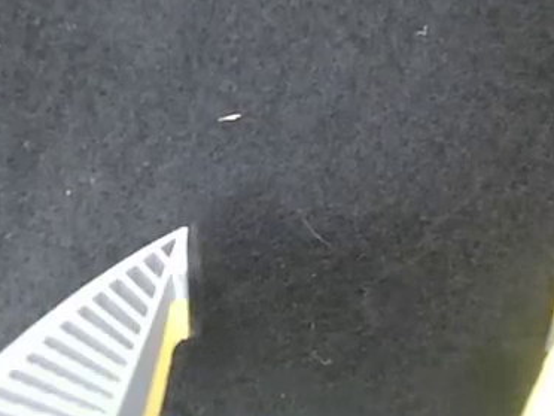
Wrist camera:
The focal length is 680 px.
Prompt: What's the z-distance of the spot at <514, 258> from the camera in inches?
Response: 5.9

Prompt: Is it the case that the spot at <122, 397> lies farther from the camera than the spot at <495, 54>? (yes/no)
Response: No

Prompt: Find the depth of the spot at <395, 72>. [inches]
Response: 5.5

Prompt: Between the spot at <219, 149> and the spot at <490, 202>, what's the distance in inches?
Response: 2.3

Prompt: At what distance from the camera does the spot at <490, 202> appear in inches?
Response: 5.8

